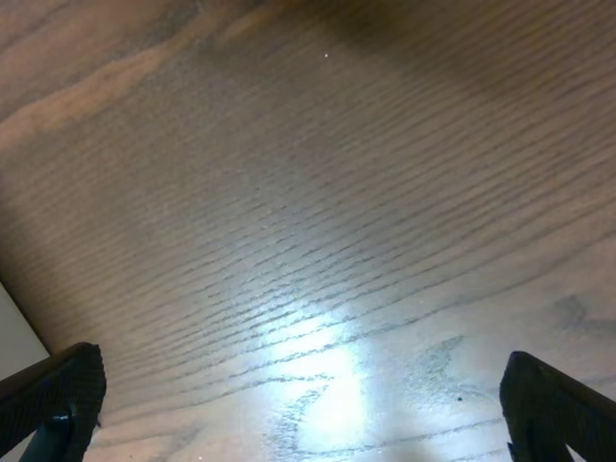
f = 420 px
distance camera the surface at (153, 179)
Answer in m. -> 0.21
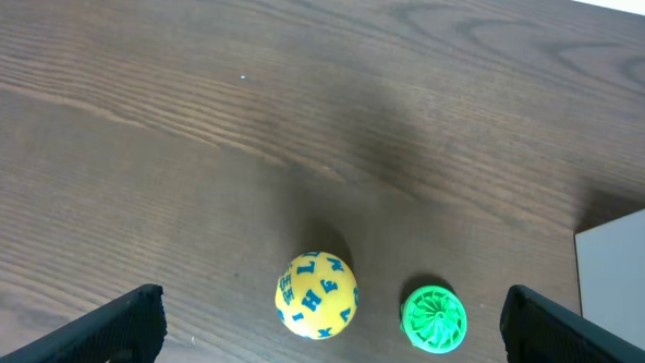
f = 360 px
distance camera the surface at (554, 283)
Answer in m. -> 0.32
